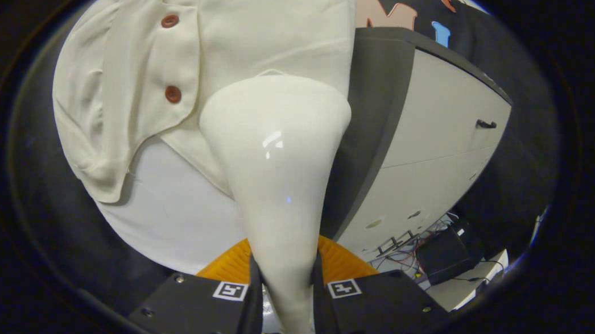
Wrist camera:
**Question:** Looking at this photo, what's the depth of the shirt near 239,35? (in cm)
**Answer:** approximately 9.8 centimetres

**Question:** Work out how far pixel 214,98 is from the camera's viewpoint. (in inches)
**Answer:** approximately 4.8 inches

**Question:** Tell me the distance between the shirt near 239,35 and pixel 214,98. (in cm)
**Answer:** approximately 6.0 centimetres

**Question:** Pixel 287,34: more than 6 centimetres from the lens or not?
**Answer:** yes

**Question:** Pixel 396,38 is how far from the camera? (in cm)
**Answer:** approximately 9.6 centimetres

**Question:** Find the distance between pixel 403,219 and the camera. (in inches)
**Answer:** approximately 15.5 inches

